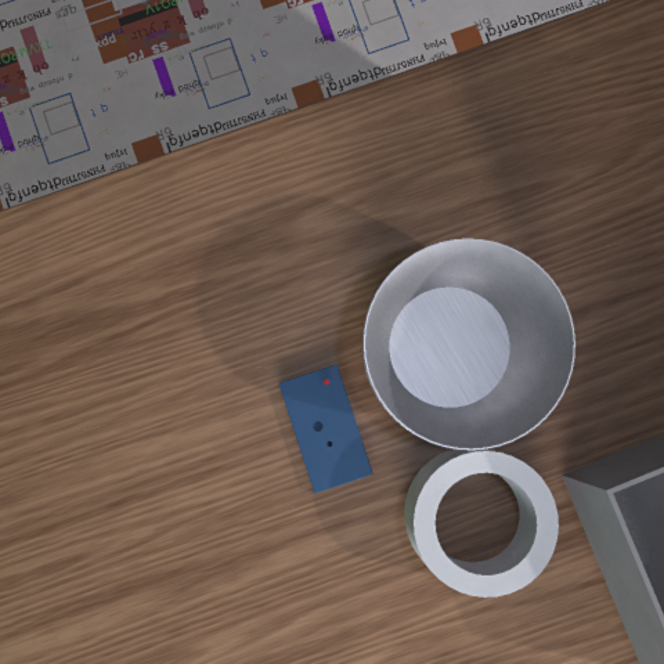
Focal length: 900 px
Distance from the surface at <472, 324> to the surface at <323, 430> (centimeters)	15
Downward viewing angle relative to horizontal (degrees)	85
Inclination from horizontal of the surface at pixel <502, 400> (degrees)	53
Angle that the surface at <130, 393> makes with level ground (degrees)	0
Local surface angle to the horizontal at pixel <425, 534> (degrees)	0
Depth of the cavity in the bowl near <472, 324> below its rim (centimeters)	7
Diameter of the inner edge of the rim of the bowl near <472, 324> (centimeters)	15
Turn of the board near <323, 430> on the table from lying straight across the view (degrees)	72
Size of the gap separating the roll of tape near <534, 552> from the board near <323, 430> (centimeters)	3
